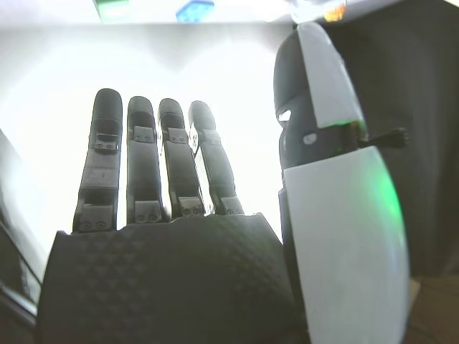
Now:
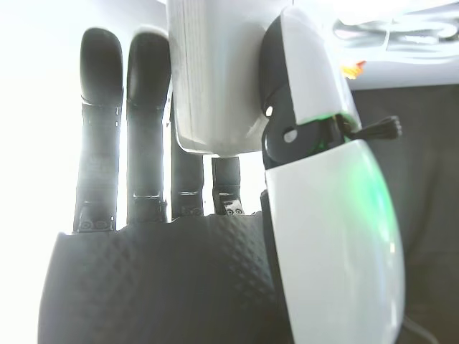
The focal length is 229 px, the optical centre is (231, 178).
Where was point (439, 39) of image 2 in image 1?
out of view
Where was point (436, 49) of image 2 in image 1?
out of view
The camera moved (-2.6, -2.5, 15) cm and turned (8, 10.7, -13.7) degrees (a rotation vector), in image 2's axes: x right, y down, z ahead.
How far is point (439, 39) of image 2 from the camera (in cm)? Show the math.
Same point in image 1: out of view, so can't triangulate
Depth by eye ≈ 25.2 cm
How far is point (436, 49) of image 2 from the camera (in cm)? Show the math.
Same point in image 1: out of view, so can't triangulate
Depth by eye ≈ 25.8 cm
